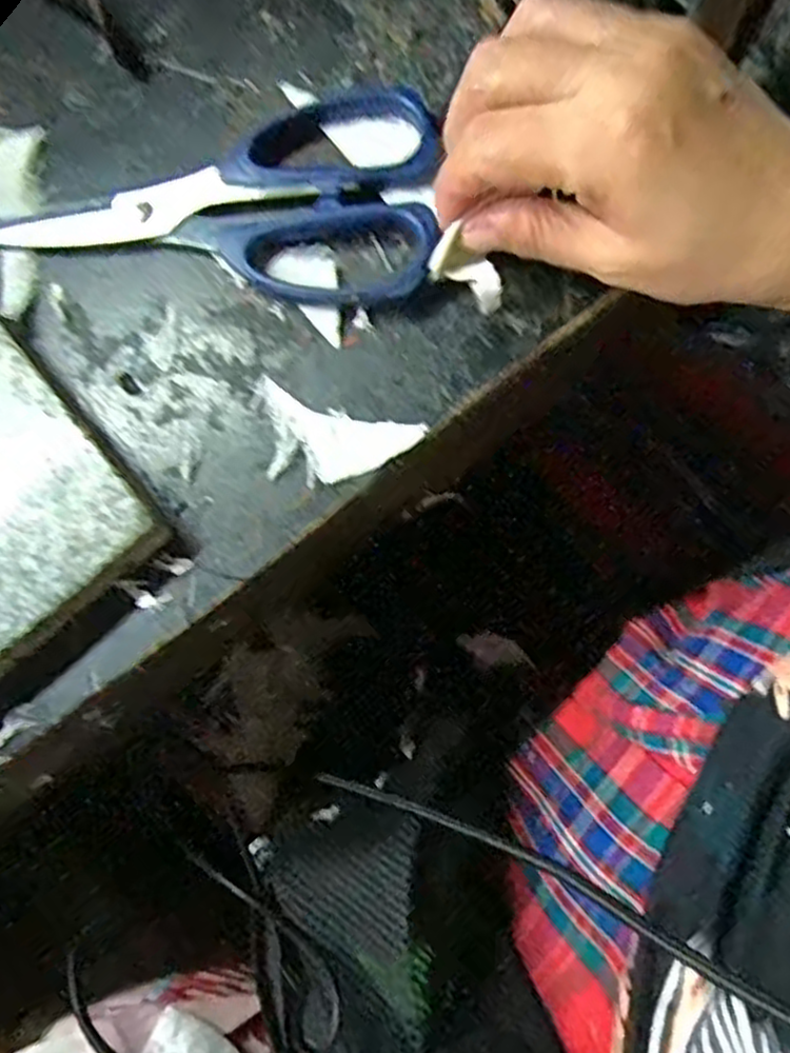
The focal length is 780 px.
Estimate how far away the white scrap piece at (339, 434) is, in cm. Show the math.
Edge pixels: (255, 388), (422, 439)
Actual size ≈ 6.0 cm
Size in pixels = √((422 - 255)² + (439 - 388)²) = 175 px
Depth = focal length × actual size / size in pixels = 780 × 6.0 / 175 = 26.7 cm
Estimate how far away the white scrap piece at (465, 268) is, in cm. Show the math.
Edge pixels: (440, 238), (494, 312)
Actual size ≈ 3.1 cm
Size in pixels = √((494 - 440)² + (312 - 238)²) = 92 px
Depth = focal length × actual size / size in pixels = 780 × 3.1 / 92 = 26.3 cm
